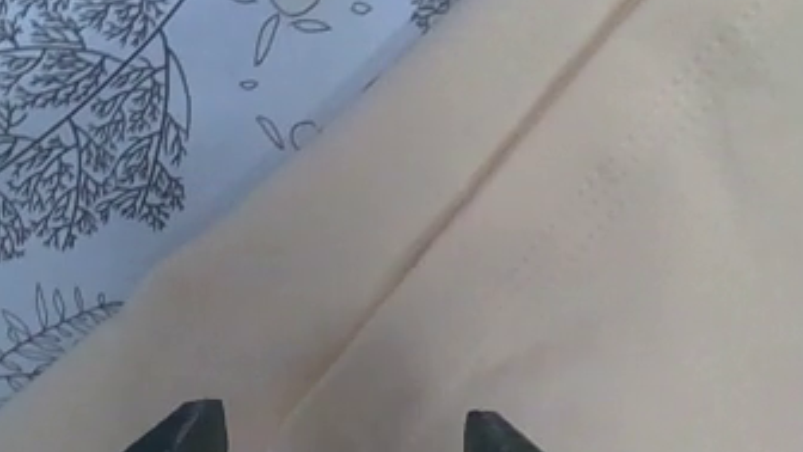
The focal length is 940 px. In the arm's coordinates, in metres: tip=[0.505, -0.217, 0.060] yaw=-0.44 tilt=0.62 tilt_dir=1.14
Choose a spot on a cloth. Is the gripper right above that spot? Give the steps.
Cloth: pixel (742, 197)
Where the gripper would land: (343, 374)
Gap right in the image ≈ 0.070 m
Gap up in the image ≈ 0.034 m
Image right, in the arm's axes = (cos(yaw), sin(yaw)) = (cos(-0.44), sin(-0.44)) = (0.905, -0.426)
Image up, in the arm's axes = (-sin(yaw), cos(yaw)) = (0.426, 0.905)
Move = gap right × image right + gap up × image up = 0.070 × (0.905, -0.426) + 0.034 × (0.426, 0.905) = (0.078, 0.001) m
Target = tip + move = (0.505, -0.217) + (0.078, 0.001) = (0.583, -0.216) m
Length of the move = √(0.078² + 0.001²) = 0.078 m
Lined up (within 0.02 m)? 0.078 ≥ 0.02, so no
